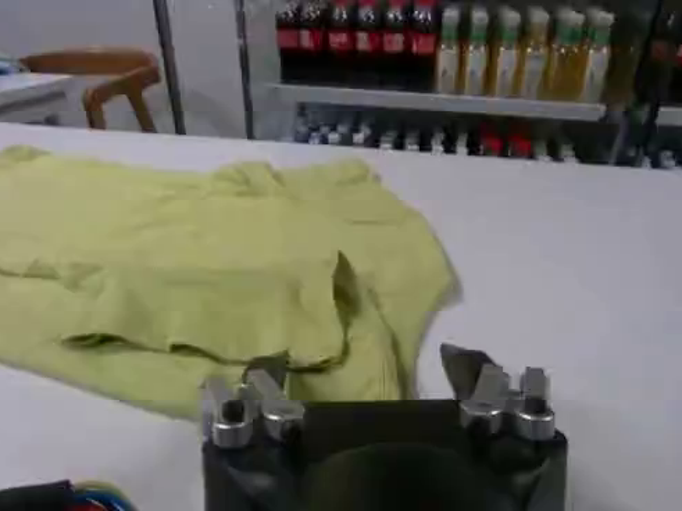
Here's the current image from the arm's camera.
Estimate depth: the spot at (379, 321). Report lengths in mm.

281 mm

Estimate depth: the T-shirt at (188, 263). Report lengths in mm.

343 mm

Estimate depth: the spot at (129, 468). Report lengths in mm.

197 mm

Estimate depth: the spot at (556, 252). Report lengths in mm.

358 mm

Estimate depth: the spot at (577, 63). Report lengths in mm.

1125 mm

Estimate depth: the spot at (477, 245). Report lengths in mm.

369 mm

